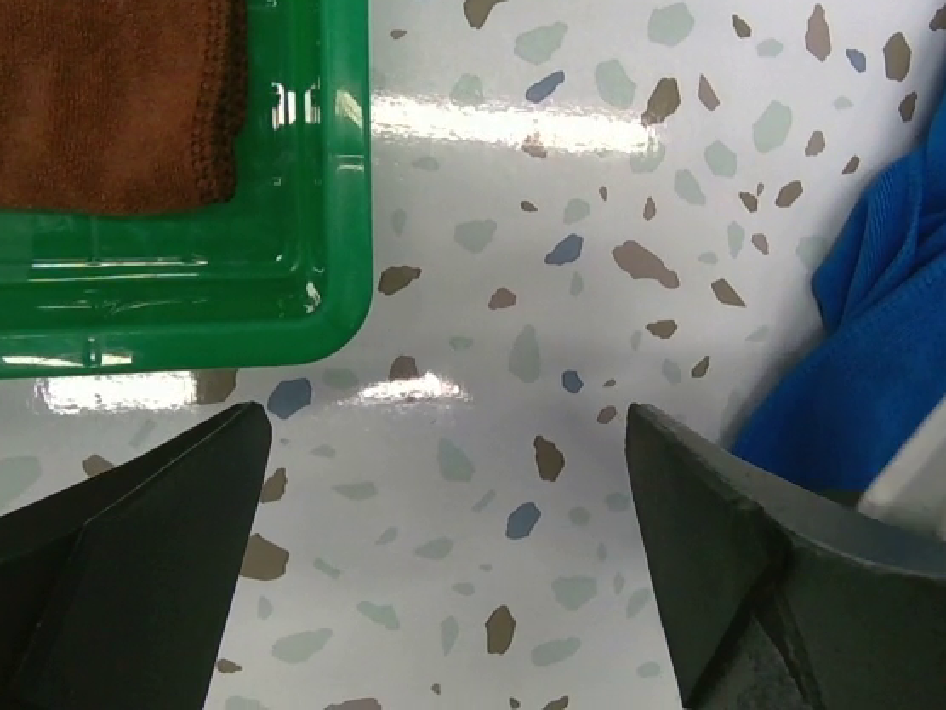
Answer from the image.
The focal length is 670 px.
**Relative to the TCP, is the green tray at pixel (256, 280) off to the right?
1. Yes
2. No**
2. No

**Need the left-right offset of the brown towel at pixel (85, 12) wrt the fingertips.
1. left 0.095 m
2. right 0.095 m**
1. left 0.095 m

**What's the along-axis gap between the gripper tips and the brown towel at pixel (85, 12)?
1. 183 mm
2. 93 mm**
2. 93 mm

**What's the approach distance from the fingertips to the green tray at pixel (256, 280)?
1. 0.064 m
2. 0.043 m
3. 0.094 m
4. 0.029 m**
1. 0.064 m

